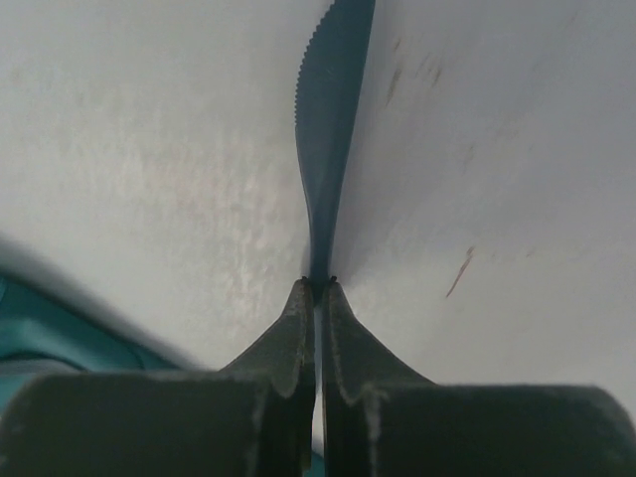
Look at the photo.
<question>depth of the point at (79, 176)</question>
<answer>around 13.2 cm</answer>
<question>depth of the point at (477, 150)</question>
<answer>around 11.1 cm</answer>
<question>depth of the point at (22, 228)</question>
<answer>around 15.1 cm</answer>
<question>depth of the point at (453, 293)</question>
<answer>around 15.1 cm</answer>
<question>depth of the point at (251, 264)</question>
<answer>around 15.2 cm</answer>
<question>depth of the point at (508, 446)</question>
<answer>around 2.9 cm</answer>
